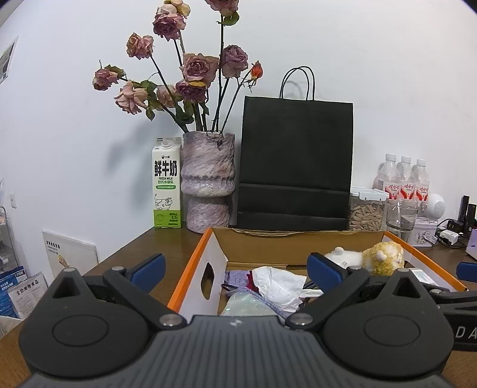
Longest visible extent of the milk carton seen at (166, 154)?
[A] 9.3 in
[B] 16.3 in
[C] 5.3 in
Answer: A
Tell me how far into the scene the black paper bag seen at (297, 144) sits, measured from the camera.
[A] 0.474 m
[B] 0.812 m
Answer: A
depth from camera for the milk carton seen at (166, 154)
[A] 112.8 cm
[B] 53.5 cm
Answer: B
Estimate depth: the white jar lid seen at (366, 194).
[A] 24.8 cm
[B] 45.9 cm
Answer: B
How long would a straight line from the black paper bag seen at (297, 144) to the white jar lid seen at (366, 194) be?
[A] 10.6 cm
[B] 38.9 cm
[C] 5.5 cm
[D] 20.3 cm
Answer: D
